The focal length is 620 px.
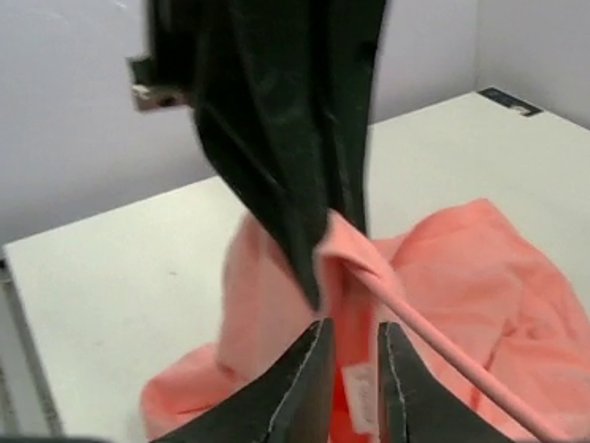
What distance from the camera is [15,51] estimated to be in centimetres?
66.7

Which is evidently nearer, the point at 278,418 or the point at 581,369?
the point at 278,418

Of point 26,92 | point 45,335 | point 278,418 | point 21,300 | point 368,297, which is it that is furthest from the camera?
point 26,92

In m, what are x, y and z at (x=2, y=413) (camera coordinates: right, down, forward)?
(-0.235, 0.156, 0.525)

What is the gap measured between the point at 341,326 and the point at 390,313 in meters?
0.017

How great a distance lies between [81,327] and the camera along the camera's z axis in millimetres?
585

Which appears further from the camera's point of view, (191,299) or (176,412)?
(191,299)

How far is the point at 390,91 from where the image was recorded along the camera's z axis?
2.949ft

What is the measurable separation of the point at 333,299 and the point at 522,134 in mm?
694

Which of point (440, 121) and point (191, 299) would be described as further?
point (440, 121)

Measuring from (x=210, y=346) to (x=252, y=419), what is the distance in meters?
0.428

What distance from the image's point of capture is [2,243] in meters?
0.748

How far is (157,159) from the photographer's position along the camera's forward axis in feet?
2.583

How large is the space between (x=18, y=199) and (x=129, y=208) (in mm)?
116

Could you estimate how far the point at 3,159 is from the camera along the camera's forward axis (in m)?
0.709

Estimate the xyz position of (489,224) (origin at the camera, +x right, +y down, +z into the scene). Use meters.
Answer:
(0.201, 0.003, 0.626)

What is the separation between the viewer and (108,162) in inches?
30.01

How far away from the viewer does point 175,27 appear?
190 mm

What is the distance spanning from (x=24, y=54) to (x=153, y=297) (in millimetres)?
280

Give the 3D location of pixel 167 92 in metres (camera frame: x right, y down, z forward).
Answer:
(-0.042, -0.043, 0.222)

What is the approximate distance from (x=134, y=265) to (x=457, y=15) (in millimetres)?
575

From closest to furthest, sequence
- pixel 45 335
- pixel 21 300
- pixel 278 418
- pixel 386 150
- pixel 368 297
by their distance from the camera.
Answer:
pixel 278 418
pixel 368 297
pixel 45 335
pixel 21 300
pixel 386 150

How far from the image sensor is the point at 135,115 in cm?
75.1
